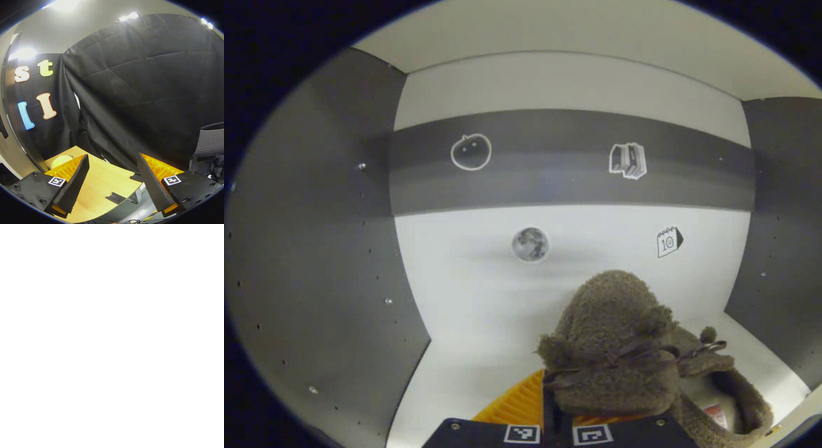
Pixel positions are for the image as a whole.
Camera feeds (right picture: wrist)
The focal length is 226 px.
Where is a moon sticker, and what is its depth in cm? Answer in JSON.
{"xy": [530, 244], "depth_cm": 23.6}
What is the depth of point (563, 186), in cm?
21.8
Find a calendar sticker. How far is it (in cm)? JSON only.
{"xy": [668, 241], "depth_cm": 25.5}
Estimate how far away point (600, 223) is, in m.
0.24
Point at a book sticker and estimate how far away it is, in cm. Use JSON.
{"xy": [628, 160], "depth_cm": 21.5}
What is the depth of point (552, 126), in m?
0.19
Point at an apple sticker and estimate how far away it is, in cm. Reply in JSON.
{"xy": [471, 151], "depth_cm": 19.4}
